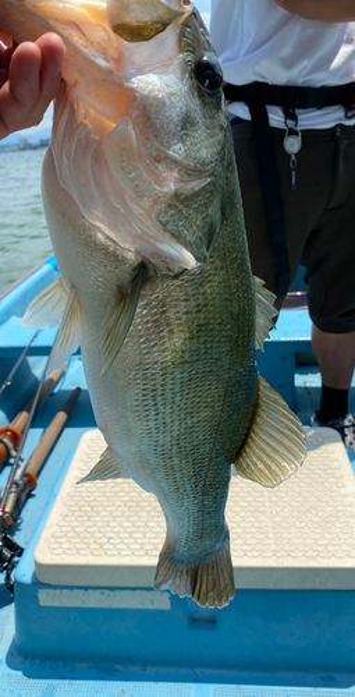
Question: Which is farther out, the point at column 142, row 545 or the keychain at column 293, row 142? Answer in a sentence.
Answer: Depth comparison of the point at column 142, row 545 and the keychain at column 293, row 142: the farther is the keychain at column 293, row 142.

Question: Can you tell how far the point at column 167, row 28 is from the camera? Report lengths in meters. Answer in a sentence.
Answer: Seen from the camera, the point at column 167, row 28 lies at a depth of 0.485 meters.

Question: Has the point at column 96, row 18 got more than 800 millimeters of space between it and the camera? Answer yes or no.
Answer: No

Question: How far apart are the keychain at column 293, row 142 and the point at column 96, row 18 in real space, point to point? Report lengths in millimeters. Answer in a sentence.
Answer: Measured point to point, the keychain at column 293, row 142 and the point at column 96, row 18 are 563 millimeters apart.

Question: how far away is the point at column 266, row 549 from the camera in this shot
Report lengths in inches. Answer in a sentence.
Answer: In camera coordinates, the point at column 266, row 549 has a depth of 31.9 inches.

